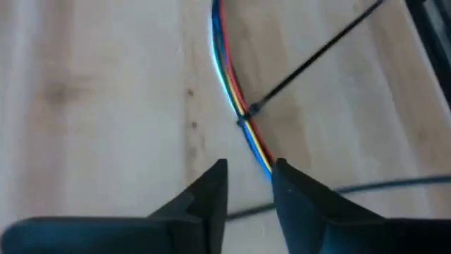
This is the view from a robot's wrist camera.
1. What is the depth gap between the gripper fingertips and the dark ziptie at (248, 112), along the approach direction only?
It's 0.069m.
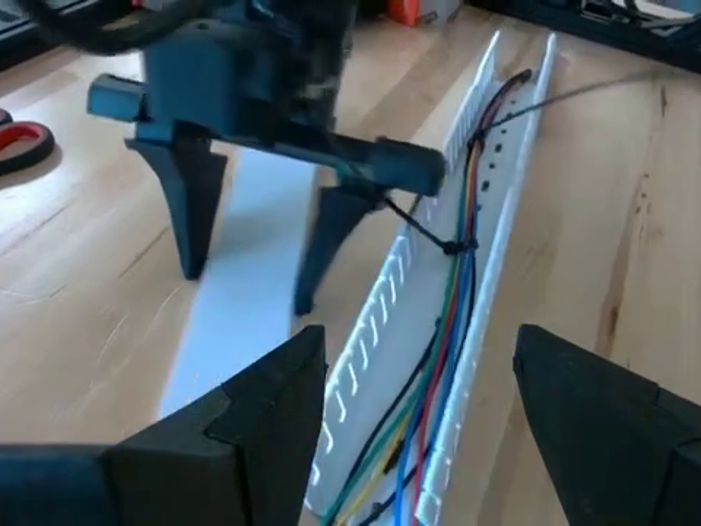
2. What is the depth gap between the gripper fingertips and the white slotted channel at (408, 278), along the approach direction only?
It's 0.170m.
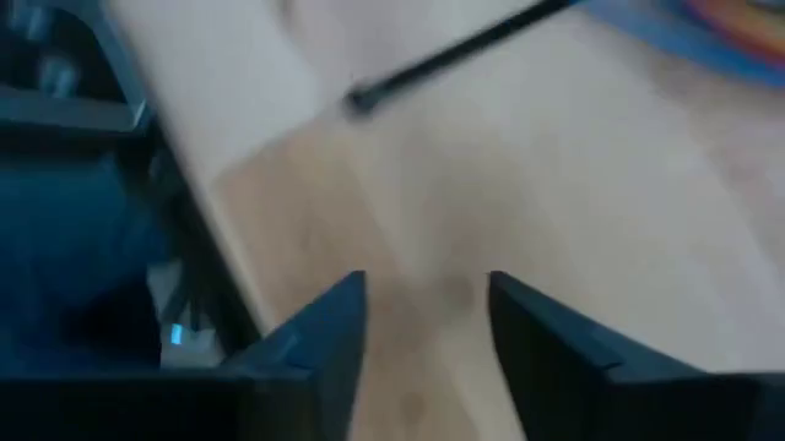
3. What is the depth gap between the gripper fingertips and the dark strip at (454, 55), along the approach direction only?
It's 0.024m.
